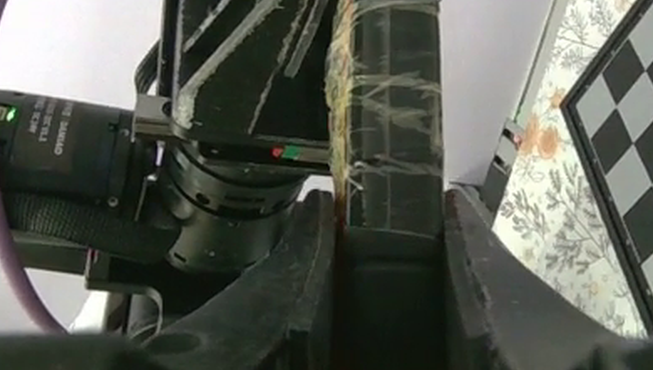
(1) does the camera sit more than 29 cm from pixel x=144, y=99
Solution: no
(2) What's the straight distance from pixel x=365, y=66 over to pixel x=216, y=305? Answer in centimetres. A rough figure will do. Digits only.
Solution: 5
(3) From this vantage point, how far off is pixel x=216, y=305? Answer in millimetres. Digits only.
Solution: 91
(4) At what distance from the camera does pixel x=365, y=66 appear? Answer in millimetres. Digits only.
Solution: 125
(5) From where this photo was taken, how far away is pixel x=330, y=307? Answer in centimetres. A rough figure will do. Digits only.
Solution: 11
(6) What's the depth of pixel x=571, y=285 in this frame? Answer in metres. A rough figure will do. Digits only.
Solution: 0.55
